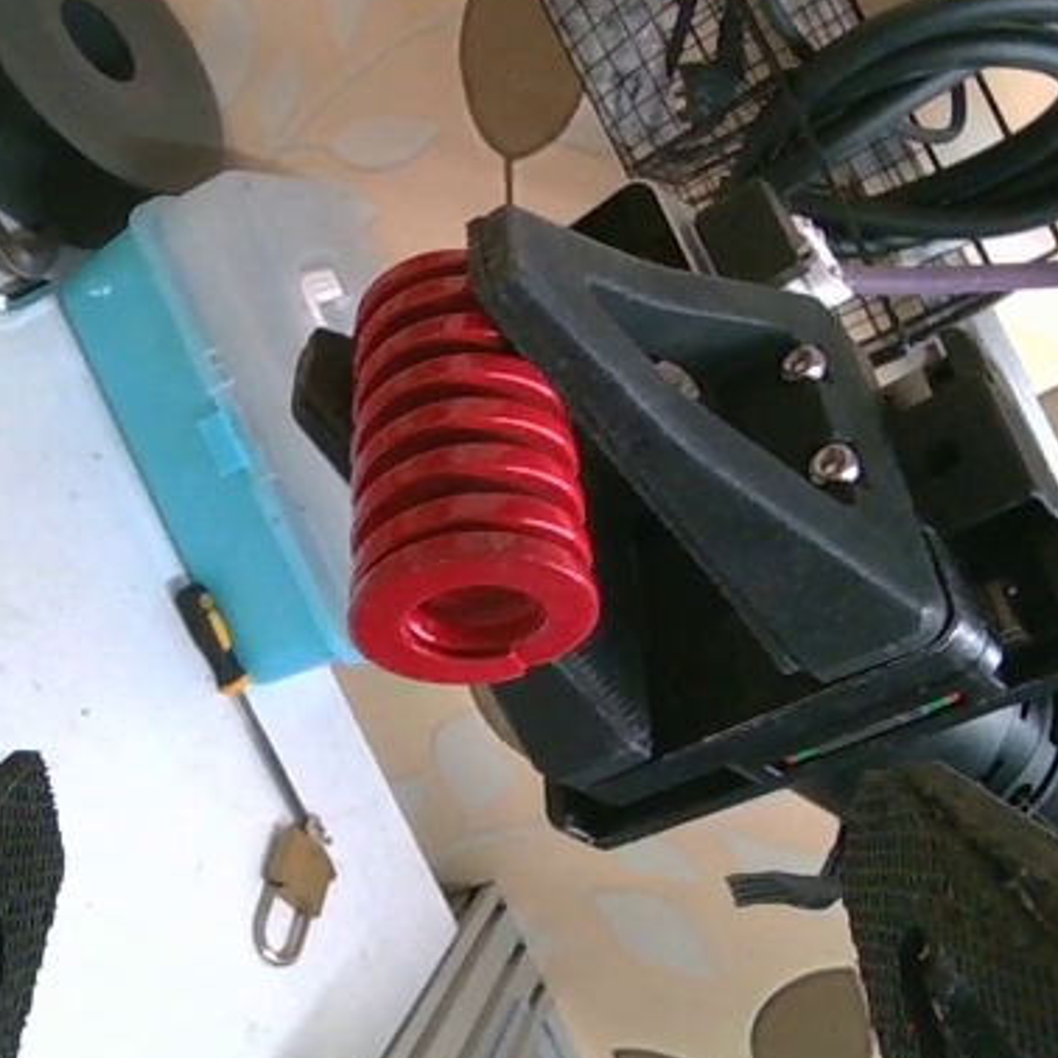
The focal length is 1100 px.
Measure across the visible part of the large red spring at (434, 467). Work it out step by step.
Physical size ≈ 2.7 cm
Endpoints: (354, 467), (577, 467)
Apparent size = 577 − 354 = 223 px
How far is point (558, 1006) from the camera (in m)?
0.722
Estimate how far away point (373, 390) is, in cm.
14.4
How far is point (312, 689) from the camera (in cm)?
63.9
